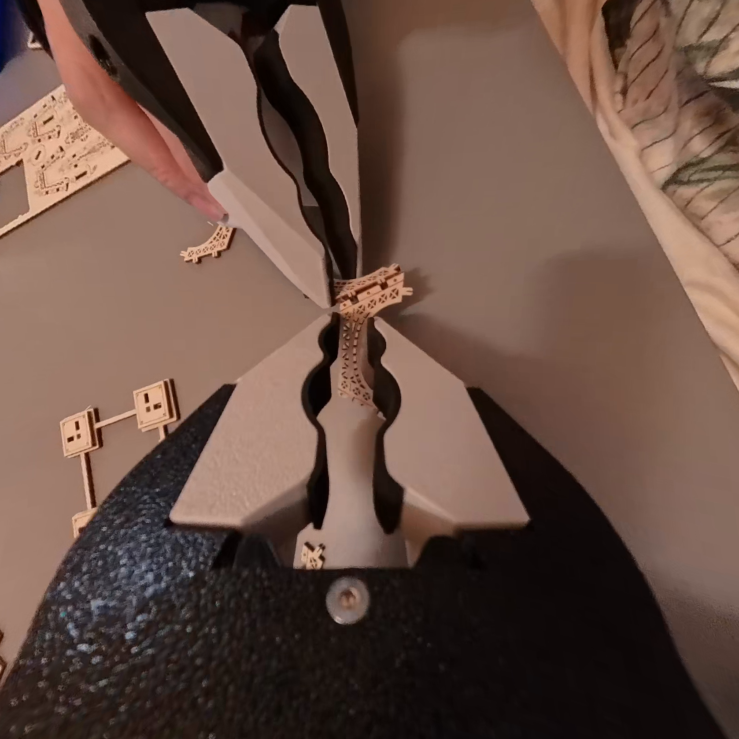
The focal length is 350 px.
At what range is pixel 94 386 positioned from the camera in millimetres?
217

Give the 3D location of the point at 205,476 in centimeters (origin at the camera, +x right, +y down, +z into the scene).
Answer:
(-3.3, 2.2, 7.1)

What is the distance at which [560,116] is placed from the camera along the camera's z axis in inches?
6.61

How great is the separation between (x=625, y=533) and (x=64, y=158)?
0.398 m

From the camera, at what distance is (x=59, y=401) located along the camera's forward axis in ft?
0.733

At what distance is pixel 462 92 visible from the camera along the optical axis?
179 millimetres

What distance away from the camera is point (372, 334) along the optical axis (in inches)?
4.81

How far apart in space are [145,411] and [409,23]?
0.865ft

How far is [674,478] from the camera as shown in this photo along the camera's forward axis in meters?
0.147

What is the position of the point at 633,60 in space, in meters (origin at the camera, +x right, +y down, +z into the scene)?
(0.136, -0.159, 0.185)

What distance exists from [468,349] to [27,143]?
0.355 metres

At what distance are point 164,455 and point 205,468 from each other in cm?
1.1

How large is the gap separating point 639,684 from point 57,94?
0.414 metres

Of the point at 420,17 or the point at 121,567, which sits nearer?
the point at 121,567

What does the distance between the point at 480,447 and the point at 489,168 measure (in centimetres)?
15.2

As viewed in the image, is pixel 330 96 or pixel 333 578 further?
pixel 330 96

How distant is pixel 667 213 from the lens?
0.176 m

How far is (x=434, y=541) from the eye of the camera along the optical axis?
0.062m

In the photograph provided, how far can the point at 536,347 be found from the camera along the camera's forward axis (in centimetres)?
16.2

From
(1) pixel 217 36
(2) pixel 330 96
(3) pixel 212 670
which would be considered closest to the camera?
(3) pixel 212 670

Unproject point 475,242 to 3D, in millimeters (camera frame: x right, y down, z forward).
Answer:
(51, -62, 172)

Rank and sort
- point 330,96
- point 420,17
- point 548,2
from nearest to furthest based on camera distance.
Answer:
point 330,96 < point 420,17 < point 548,2

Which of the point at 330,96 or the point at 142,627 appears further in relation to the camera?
the point at 330,96
